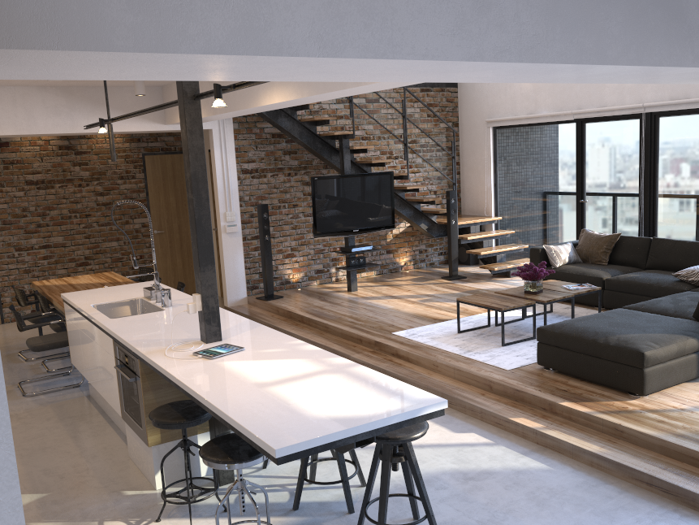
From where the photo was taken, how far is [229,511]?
3.60 metres

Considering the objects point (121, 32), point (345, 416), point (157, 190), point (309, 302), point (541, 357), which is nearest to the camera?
point (121, 32)

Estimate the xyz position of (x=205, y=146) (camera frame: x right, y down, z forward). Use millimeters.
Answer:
(-2054, -1653, 10390)

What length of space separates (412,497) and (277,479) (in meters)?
1.05

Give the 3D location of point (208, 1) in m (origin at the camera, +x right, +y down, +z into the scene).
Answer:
(-0.37, -0.69, 1.93)

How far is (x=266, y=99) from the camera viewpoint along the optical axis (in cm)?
626

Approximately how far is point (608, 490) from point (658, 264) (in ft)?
13.9

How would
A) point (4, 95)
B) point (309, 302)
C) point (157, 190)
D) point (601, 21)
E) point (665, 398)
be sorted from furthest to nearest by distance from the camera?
point (157, 190), point (309, 302), point (4, 95), point (665, 398), point (601, 21)

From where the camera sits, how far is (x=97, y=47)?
179 centimetres

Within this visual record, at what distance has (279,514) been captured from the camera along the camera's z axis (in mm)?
4017

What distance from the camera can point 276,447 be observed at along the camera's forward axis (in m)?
2.68

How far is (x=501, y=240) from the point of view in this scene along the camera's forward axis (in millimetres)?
10612

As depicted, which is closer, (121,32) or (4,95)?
(121,32)

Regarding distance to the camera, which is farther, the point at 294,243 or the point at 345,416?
the point at 294,243

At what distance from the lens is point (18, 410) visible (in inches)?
239

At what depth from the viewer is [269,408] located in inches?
122

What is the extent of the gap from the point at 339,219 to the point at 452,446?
461cm

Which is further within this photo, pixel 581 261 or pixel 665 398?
pixel 581 261

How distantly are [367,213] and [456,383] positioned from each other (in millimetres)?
3809

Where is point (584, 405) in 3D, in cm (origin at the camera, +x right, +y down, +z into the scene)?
(160, 97, 483)

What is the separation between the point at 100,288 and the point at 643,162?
6.14 meters

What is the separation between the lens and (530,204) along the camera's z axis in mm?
10013

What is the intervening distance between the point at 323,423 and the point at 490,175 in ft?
26.8
